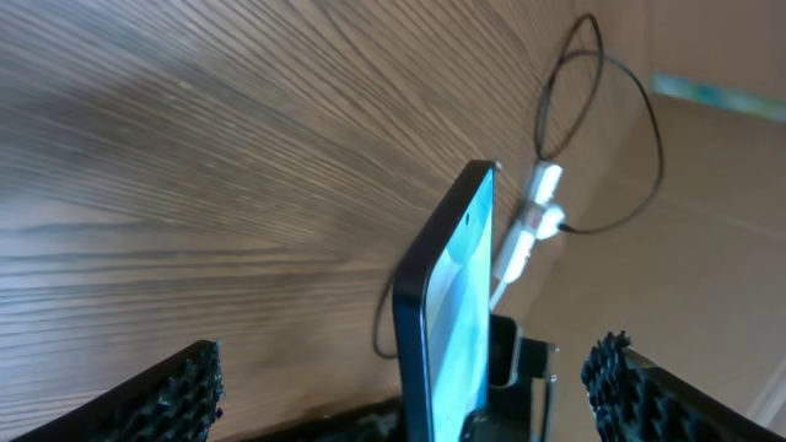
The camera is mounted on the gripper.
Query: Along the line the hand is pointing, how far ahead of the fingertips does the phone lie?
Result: 11 mm
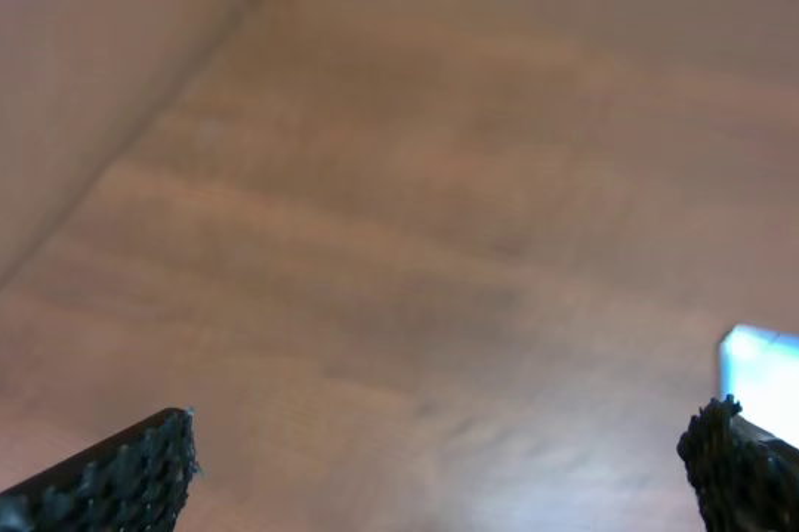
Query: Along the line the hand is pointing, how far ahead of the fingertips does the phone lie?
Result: 256 mm
